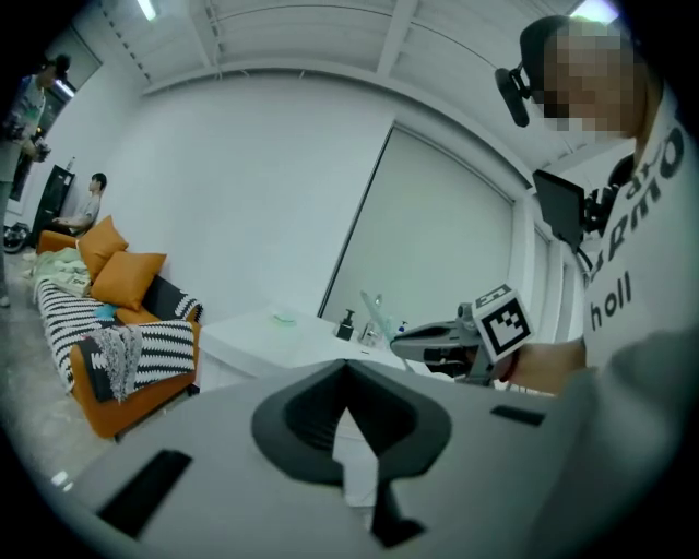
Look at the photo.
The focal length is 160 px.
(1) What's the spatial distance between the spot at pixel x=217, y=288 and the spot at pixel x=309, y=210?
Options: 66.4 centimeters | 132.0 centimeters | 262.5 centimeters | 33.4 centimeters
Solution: 66.4 centimeters
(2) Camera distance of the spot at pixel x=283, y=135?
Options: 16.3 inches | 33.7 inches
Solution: 33.7 inches
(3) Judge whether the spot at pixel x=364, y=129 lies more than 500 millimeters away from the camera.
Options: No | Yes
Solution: Yes
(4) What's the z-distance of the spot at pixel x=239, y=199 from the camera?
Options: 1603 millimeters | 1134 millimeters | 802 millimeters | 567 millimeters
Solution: 802 millimeters
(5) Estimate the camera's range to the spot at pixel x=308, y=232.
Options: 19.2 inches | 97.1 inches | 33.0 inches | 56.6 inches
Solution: 33.0 inches
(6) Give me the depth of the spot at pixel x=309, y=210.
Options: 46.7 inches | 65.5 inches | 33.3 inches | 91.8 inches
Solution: 33.3 inches
